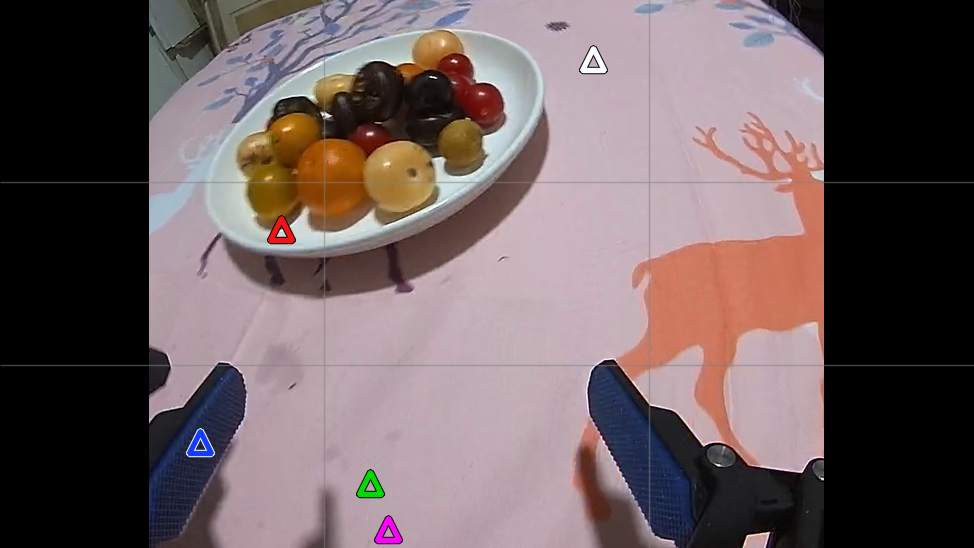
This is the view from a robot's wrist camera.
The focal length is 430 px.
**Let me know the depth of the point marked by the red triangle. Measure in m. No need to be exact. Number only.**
0.26

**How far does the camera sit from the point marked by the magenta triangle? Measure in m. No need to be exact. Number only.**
0.15

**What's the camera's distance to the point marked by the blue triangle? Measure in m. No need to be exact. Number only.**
0.07

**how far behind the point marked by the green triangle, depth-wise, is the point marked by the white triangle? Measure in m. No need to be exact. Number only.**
0.17

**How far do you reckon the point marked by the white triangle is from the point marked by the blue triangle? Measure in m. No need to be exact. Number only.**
0.38

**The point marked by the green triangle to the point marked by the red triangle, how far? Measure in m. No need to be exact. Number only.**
0.18

